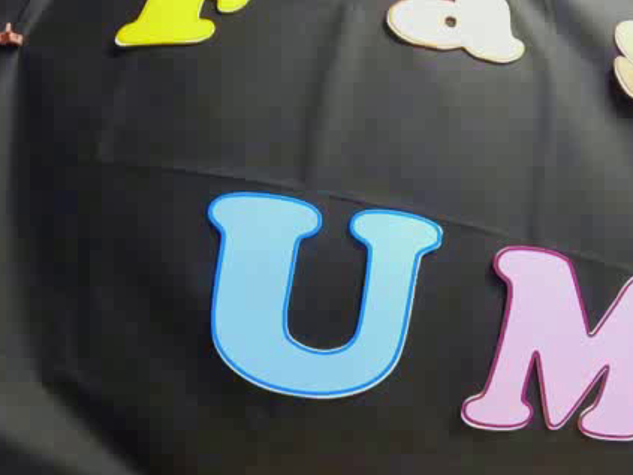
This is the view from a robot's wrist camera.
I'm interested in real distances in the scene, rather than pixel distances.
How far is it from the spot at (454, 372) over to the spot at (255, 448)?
Approx. 0.322 m
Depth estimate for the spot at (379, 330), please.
Approx. 0.620 m
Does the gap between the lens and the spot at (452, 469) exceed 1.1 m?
No
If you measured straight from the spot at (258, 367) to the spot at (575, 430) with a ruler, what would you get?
Approx. 0.496 m
